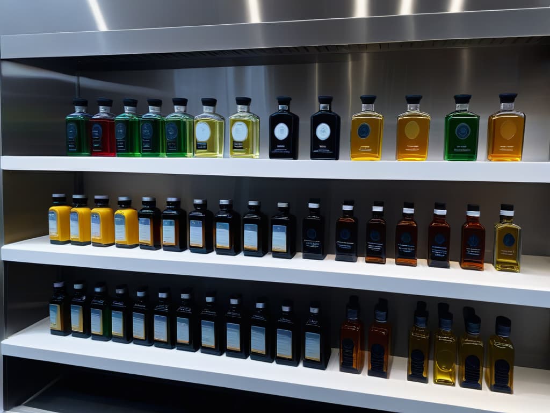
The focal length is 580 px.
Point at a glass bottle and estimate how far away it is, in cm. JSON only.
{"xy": [352, 340], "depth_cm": 132.7}
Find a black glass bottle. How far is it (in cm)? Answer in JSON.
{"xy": [325, 132], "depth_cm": 129.2}
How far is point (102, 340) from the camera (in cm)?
148.5
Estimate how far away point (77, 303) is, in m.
1.50
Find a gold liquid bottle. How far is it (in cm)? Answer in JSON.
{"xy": [507, 242], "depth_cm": 127.1}
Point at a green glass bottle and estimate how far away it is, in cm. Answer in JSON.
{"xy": [461, 132], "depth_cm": 122.7}
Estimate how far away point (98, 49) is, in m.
1.33
